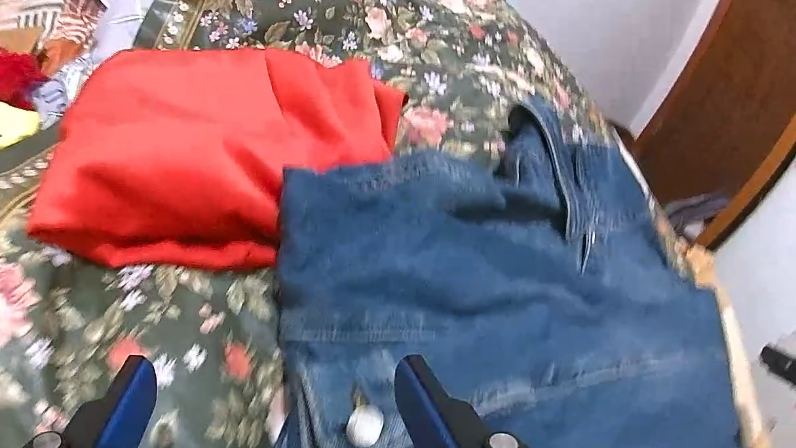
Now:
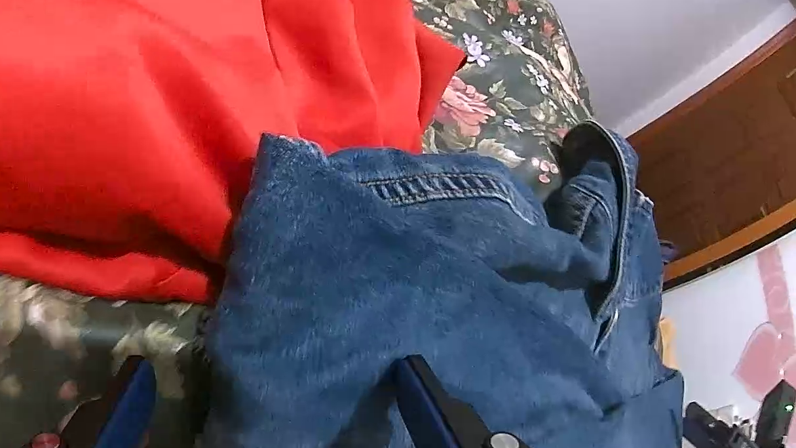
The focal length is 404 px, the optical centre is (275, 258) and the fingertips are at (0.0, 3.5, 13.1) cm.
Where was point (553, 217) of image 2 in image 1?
[500, 176]
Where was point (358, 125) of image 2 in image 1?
[342, 154]
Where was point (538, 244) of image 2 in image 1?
[470, 191]
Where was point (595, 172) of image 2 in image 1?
[525, 135]
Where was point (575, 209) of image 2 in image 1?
[511, 165]
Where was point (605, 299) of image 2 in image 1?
[566, 224]
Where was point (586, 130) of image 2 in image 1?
[518, 112]
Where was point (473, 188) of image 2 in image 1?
[417, 172]
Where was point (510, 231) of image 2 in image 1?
[447, 188]
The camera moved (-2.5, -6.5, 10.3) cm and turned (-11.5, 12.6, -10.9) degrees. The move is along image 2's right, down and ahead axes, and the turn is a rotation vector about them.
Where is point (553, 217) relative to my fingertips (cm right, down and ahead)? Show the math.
In image 1: (500, 176)
Lens distortion: too large to triangulate
Depth ~ 17.5 cm
Right of the camera ~ 14.6 cm
Down from the camera ~ -2.2 cm
From the fingertips = (right, down, depth) - fingertips = (14.6, -2.2, 17.5) - (0.0, 3.5, 13.1) = (14.6, -5.7, 4.4) cm
Is that point where the fingertips would close? no
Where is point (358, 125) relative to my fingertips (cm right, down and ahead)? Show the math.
In image 1: (342, 154)
Lens distortion: small
Without the rotation = (342, 154) rotated by (11.5, -12.6, 10.9) degrees = (282, 72)
Disparity in x = 282 - 358 = -76 px
Pixels from centre = 282 - 275 = 7 px
Depth = (focal length * move right - pixels from centre * move ahead) / disparity = (404 * (-2.5) - 7 * 10.3) / (-76) = (-1010 - 72.1) / (-76) = -1082.1 / (-76) = 14.2 cm
Right of the camera ~ 3.1 cm
Down from the camera ~ -4.9 cm
From the fingertips = (right, down, depth) - fingertips = (3.1, -4.9, 14.2) - (0.0, 3.5, 13.1) = (3.1, -8.4, 1.1) cm
Is that point where the fingertips would close? no
